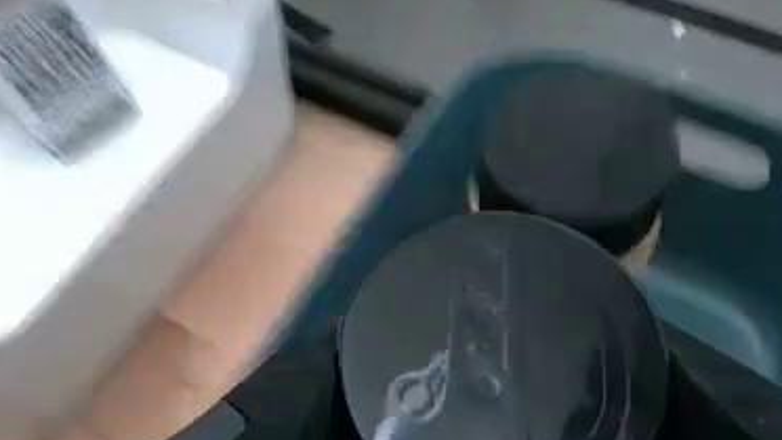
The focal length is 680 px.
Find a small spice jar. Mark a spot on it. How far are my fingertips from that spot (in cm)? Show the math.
Where the fingertips would meet: pixel (501, 342), depth ~ 10.9 cm
Small spice jar: pixel (581, 158), depth ~ 14.7 cm
Ahead = object depth - fingertip depth = 14.7 - 10.9 = 3.8 cm
Right of the fingertips ~ 2.1 cm
Down from the fingertips ~ -3.3 cm
Total distance = sqrt(ahead**2 + right**2 + down**2) = sqrt(3.8**2 + 2.1**2 + (-3.3)**2) = 5.5 cm
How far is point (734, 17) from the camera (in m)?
1.538
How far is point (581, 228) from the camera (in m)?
0.141
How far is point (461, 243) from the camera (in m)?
0.095
